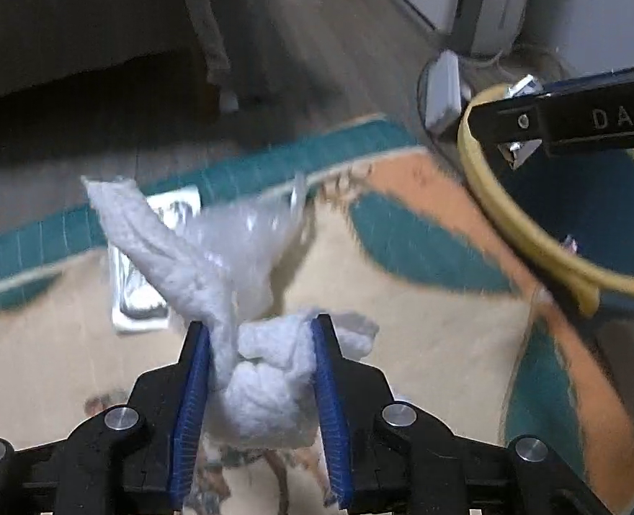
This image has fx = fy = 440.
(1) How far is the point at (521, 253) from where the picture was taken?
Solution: 30.9 cm
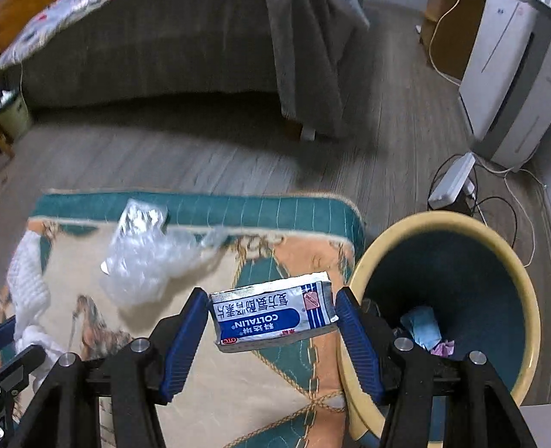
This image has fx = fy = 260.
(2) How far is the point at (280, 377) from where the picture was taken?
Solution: 20.3 cm
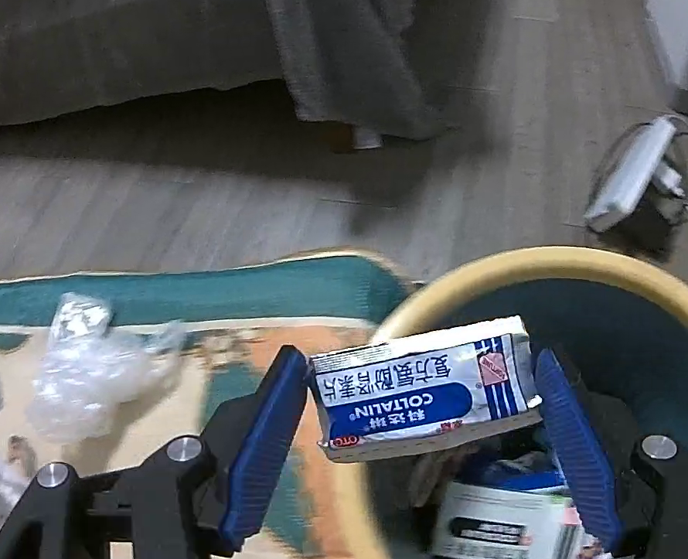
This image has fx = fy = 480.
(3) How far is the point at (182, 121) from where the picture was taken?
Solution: 89.2 cm
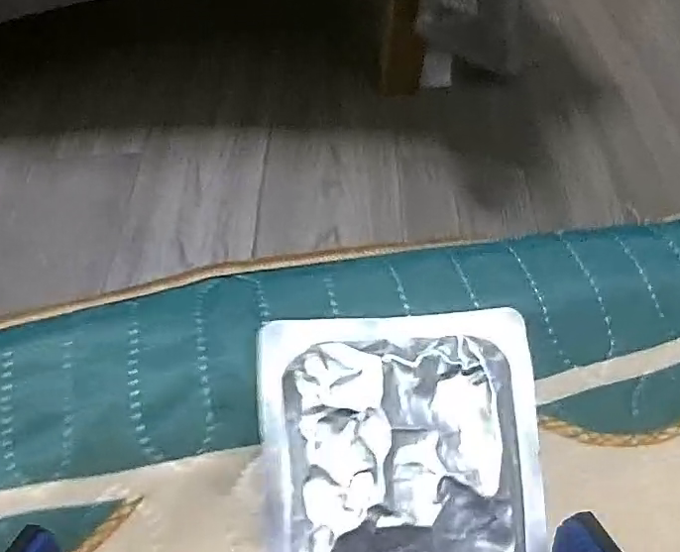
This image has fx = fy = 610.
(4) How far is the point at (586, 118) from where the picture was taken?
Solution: 60.7 cm
